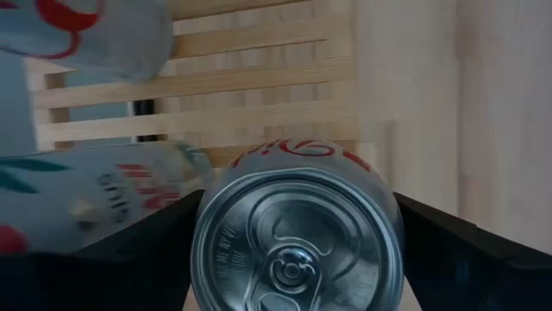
With respect to the gripper tips, the lateral displacement of the can at column 106, row 37 is 0.096m left.
As shown by the wrist cam, the gripper reaches the can at column 106, row 37 in aim by moving up.
The forward distance from the fingertips along the gripper's pointing direction to the can at column 106, row 37 is 0.054m.
